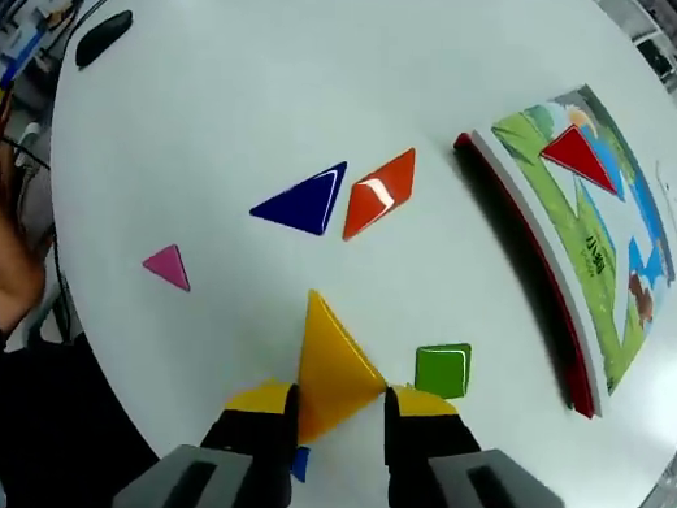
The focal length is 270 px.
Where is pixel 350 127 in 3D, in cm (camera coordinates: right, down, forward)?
(0.7, -7.3, 14.7)

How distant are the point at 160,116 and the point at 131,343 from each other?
0.529ft

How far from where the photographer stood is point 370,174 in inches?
5.63

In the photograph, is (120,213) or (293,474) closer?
(293,474)

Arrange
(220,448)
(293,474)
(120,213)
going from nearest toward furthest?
(220,448) < (293,474) < (120,213)

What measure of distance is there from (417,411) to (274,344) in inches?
3.21

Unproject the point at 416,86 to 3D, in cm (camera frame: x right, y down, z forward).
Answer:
(5.0, -10.9, 15.0)

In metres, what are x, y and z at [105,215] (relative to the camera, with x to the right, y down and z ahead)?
(-0.169, -0.029, 0.145)

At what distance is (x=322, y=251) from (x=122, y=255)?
0.445 feet

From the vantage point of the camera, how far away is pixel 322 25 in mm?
158

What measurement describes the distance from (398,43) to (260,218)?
161 millimetres

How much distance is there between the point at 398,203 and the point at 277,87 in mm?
108

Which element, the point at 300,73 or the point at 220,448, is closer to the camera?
the point at 220,448

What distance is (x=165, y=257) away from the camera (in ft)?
0.461

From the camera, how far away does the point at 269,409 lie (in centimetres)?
8.0

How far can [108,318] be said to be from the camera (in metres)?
0.137

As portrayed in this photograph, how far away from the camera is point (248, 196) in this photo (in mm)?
143

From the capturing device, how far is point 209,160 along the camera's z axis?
147 mm

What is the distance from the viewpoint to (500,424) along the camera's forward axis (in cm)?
12.5

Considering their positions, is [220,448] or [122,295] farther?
[122,295]

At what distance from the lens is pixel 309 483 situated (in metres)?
0.124

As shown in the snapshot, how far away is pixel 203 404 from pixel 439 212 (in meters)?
0.176

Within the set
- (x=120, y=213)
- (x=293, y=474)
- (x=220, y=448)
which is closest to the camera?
(x=220, y=448)
